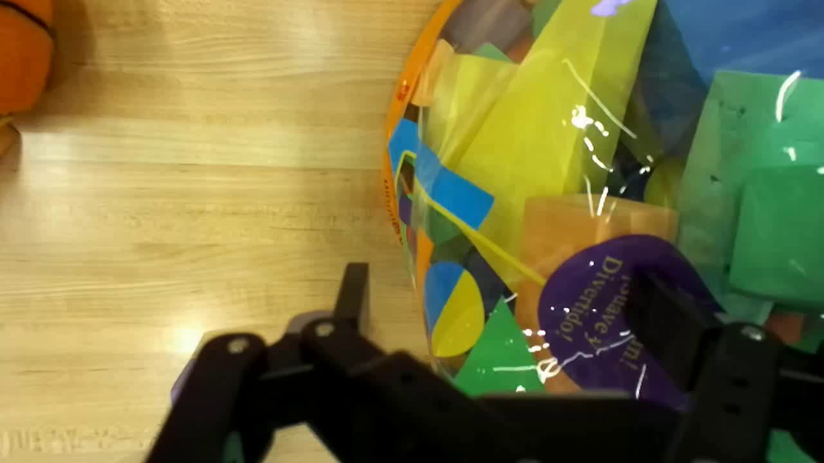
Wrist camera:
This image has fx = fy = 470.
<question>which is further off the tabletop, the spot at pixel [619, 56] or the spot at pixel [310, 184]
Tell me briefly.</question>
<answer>The spot at pixel [619, 56] is higher.</answer>
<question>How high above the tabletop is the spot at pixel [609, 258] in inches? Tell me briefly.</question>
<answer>Its height is 6.9 inches.</answer>
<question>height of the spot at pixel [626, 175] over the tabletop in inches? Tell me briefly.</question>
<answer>It's 6.5 inches up.</answer>
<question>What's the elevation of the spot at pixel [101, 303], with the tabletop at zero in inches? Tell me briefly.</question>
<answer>Its height is 0.0 inches.</answer>
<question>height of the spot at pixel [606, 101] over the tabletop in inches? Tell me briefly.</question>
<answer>It's 6.2 inches up.</answer>
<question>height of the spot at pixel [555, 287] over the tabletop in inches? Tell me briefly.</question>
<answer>Its height is 6.7 inches.</answer>
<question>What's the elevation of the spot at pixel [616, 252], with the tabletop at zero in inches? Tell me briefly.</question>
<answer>It's 6.9 inches up.</answer>
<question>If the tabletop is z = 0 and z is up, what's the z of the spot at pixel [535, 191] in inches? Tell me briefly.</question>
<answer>Its height is 6.2 inches.</answer>
